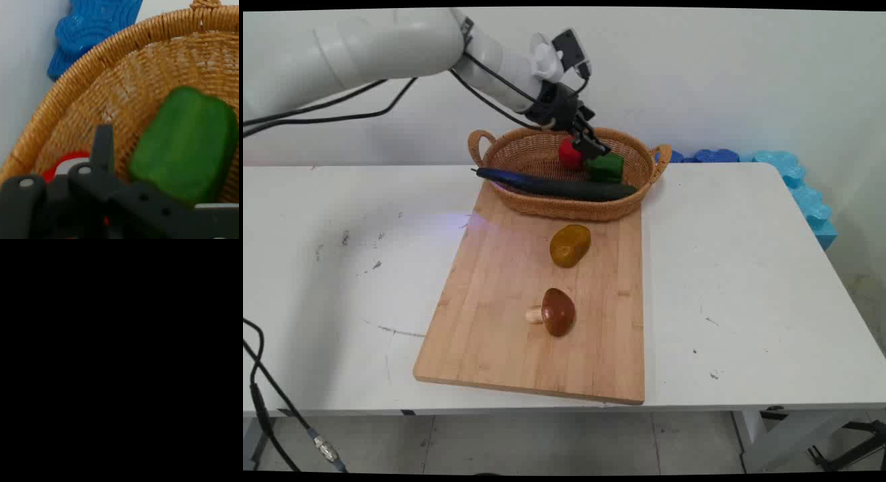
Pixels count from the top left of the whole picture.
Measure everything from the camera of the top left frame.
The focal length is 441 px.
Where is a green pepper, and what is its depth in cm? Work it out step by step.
Position in the image: (186, 144)
Edges: (148, 126), (229, 163)
Span in the image = √((229 − 148)² + (163 − 126)²) = 89 px
Physical span ≈ 5.7 cm
Depth = focal length × physical span / span in the image = 441 × 5.7 / 89 = 28.2 cm
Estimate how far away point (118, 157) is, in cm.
34.5
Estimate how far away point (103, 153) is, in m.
0.15
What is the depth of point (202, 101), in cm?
28.6
